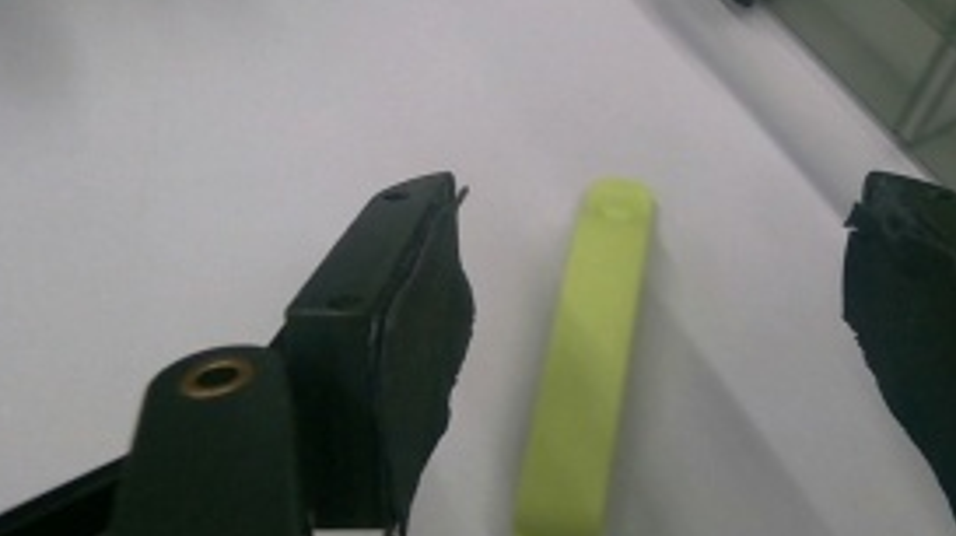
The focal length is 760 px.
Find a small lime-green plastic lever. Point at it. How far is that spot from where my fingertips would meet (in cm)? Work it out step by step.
Where the fingertips would meet: at (650, 237), depth ≈ 11.2 cm
Small lime-green plastic lever: at (586, 373), depth ≈ 11.8 cm
Forward = object depth − fingertip depth = 11.8 − 11.2 = 0.6 cm
Right of the fingertips ≈ -0.9 cm
Down from the fingertips ≈ 2.2 cm
Total distance = √(forward² + right² + down²) = √(0.6² + (-0.9)² + 2.2²) = 2.5 cm
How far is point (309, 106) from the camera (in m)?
0.160
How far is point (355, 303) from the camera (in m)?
0.068
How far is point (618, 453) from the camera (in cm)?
12.2
